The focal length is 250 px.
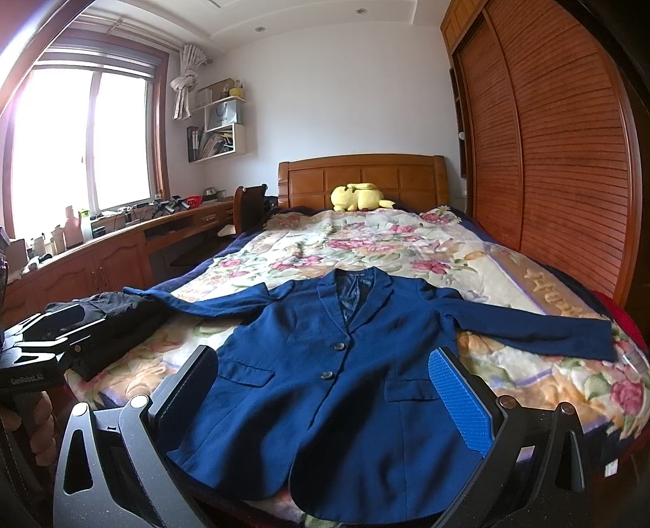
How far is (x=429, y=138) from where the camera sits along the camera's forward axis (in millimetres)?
1787

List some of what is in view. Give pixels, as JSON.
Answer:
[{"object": "jacket", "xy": [325, 406]}]

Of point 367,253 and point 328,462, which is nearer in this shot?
point 328,462

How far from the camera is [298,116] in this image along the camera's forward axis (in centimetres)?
191.0

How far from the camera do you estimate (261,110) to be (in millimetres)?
1918

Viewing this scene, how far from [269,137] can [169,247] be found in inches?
51.13

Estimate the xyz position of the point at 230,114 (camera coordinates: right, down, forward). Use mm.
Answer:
(-860, -1429, 1796)

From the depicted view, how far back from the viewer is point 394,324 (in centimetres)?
49.8

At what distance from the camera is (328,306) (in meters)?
0.599

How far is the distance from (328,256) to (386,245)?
26.8 cm

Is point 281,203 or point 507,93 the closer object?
point 507,93

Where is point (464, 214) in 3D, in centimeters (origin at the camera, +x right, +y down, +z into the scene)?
(91.9, -42.0, 151.9)

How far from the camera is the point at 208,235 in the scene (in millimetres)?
1904

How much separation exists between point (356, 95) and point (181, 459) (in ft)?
7.785

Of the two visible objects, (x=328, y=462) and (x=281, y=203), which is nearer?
(x=328, y=462)

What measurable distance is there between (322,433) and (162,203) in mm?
1889

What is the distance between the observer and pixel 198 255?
1.592m

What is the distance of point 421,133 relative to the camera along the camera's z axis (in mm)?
1786
